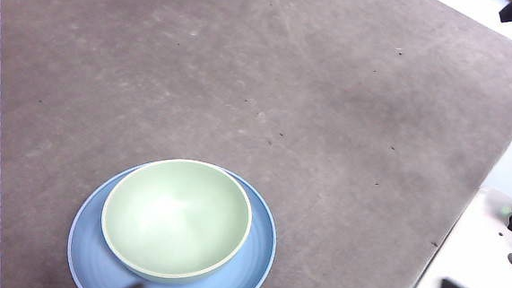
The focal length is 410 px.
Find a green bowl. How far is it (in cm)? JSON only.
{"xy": [176, 218], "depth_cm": 45.3}
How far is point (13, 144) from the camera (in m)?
0.476
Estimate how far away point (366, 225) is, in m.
0.500
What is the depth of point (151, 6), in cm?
70.6
